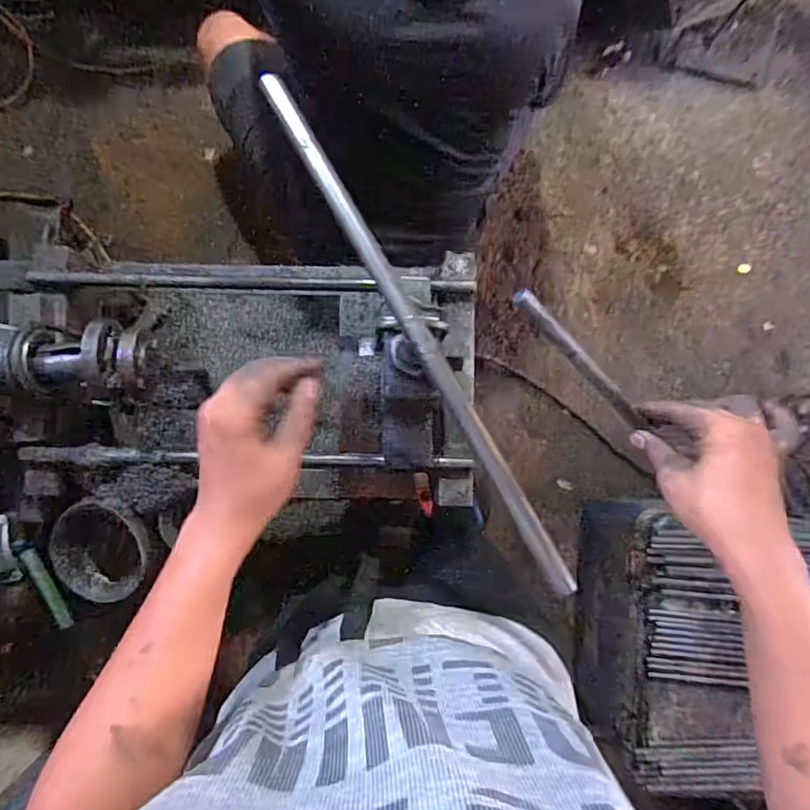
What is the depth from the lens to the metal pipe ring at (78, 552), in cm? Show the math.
Edge pixels: (98, 497), (98, 606)
Actual size across the view ≈ 13.1 cm
Apparent size = 606 - 497 = 109 px
Focal length ≈ 570 px
Distance = focal length × actual size / apparent size = 570 × 13.1 / 109 = 68.5 cm
